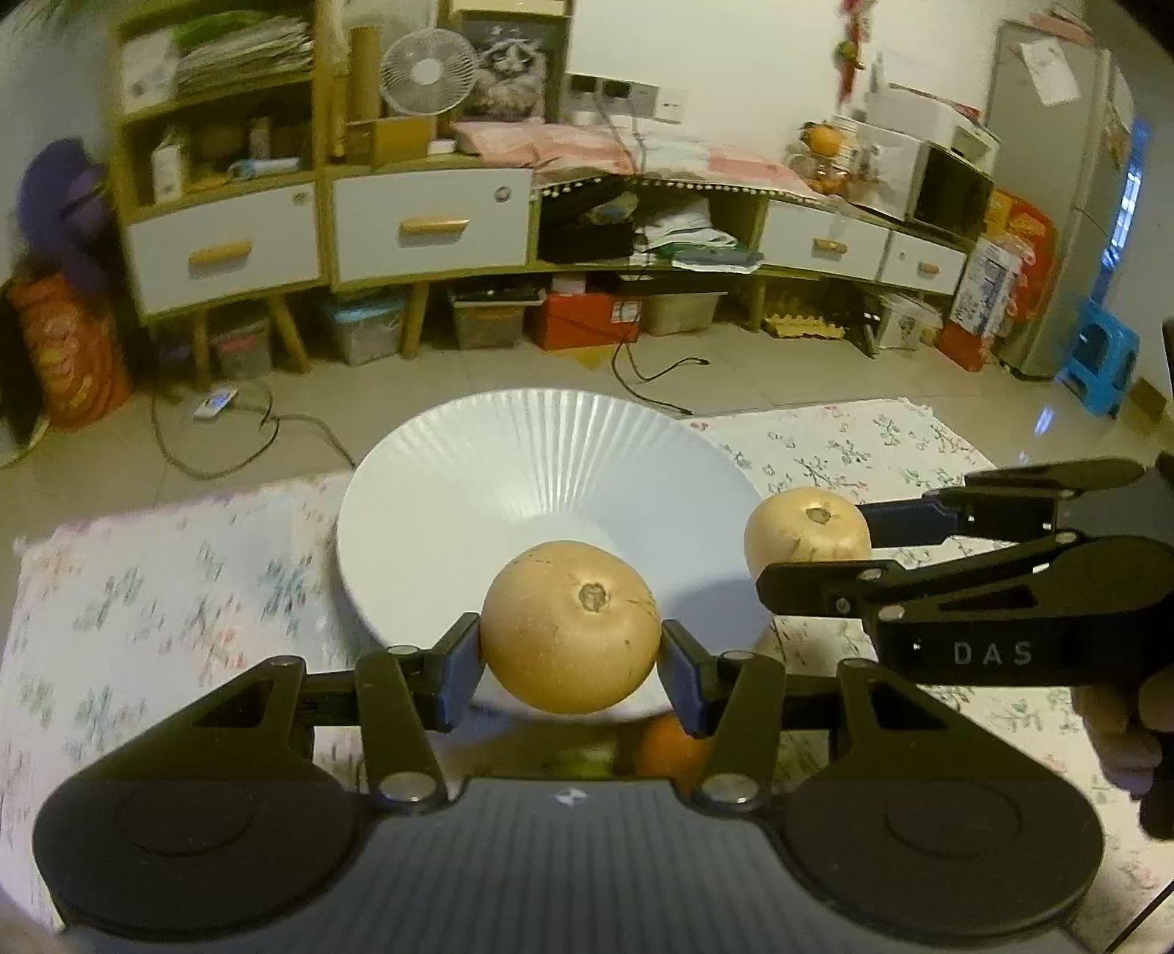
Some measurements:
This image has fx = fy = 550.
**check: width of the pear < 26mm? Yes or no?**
no

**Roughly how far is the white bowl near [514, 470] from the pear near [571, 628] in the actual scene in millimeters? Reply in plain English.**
I get 183mm.

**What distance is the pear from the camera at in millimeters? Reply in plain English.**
Somewhere near 134mm.

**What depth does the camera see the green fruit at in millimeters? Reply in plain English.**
Roughly 203mm.

